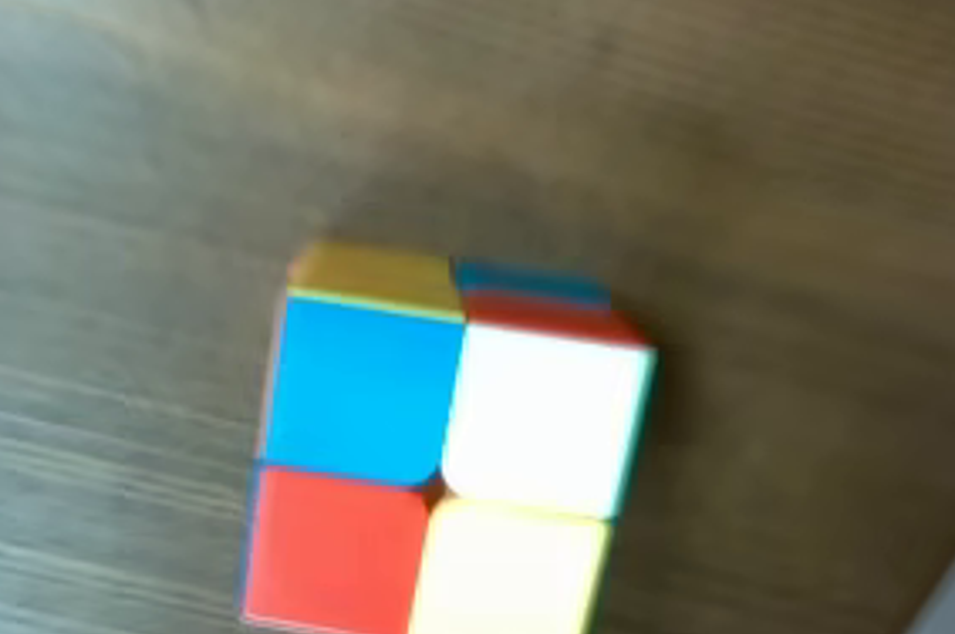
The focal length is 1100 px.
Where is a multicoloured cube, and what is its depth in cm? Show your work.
Position in the image: (457, 379)
Opposite edges: (263, 425), (622, 486)
Apparent size = sqrt((622 - 263)**2 + (486 - 425)**2) = 364 px
Actual size ~ 5.0 cm
Depth = focal length * actual size / apparent size = 1100 * 5.0 / 364 = 15.1 cm
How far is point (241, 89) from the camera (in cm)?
18.8
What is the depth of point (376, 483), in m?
0.152
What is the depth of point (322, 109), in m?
0.188
